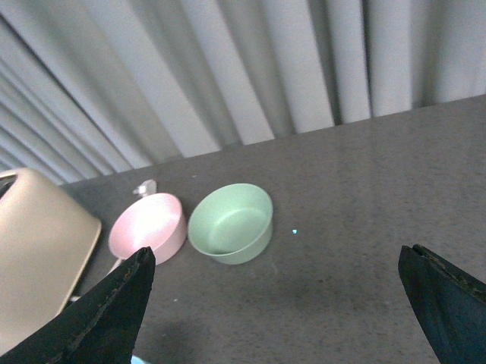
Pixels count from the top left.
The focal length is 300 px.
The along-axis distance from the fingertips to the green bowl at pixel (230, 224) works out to 0.284m.
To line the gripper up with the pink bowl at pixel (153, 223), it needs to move 0.156m left.
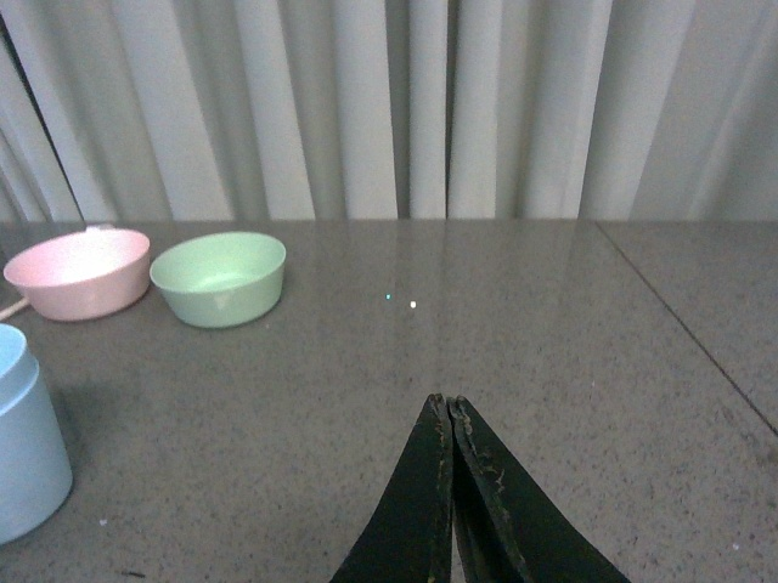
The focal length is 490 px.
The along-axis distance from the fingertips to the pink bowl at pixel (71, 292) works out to 0.280m.
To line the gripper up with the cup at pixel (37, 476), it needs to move 0.193m left.
